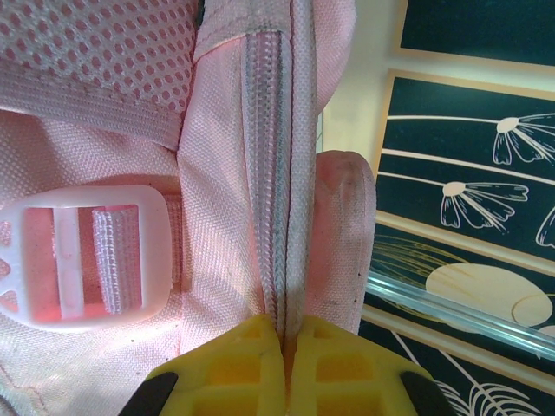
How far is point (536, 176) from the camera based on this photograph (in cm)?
51.8

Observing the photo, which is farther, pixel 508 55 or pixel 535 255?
pixel 535 255

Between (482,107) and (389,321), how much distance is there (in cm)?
58.6

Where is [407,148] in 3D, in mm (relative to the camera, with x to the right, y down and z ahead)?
(224, -105, 585)

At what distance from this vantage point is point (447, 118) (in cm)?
51.3

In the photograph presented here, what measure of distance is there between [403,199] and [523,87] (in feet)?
0.93

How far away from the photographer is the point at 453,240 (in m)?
0.70

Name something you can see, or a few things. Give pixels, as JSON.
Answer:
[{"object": "clear plastic strap buckle", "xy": [87, 250]}]

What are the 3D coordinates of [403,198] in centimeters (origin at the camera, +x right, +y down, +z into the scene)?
(25.2, -2.2, 67.4)

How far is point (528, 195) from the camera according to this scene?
54.7 cm

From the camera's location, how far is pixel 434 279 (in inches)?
32.39

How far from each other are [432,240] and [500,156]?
9.98 inches

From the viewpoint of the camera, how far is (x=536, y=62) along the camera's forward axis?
0.41 meters

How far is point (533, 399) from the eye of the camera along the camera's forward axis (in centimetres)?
74.2

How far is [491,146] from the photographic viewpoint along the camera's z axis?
513mm

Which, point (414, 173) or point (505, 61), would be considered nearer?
point (505, 61)

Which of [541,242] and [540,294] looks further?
[540,294]

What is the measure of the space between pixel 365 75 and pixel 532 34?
0.20 m
